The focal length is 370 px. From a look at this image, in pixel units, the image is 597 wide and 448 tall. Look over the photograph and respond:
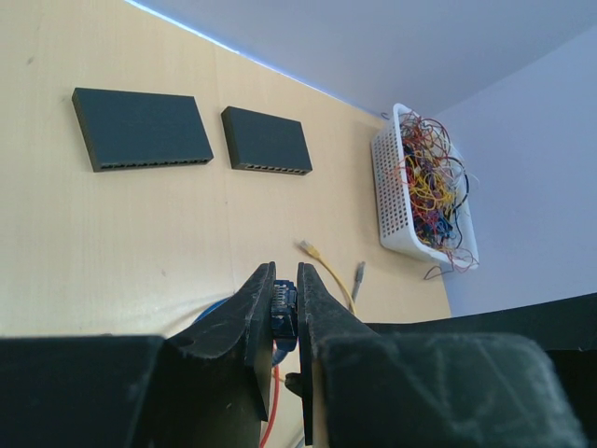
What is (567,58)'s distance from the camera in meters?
0.761

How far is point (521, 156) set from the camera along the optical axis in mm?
811

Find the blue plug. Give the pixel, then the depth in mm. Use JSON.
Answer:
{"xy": [283, 315], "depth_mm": 122}

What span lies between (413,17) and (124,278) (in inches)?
25.32

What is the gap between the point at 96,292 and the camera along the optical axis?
0.400 m

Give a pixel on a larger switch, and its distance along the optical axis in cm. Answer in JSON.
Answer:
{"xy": [140, 129], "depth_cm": 46.8}

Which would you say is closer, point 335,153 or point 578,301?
point 578,301

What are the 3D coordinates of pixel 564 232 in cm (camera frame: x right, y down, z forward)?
(53.9, 0.7, 73.8)

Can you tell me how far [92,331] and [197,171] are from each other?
0.254 m

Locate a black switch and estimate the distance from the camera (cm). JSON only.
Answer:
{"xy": [266, 140], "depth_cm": 61.2}

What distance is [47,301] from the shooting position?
36.8cm

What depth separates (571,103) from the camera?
749 millimetres

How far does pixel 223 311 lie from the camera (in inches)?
3.67

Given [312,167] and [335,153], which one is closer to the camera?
[312,167]

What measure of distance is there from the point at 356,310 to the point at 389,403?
0.656 m

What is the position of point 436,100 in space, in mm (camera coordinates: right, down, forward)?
(340, -324, 914)

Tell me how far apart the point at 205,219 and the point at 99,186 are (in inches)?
5.54

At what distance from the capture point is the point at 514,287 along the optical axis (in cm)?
79.8

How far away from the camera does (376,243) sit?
2.518 ft

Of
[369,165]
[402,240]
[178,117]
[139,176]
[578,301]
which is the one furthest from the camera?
[369,165]
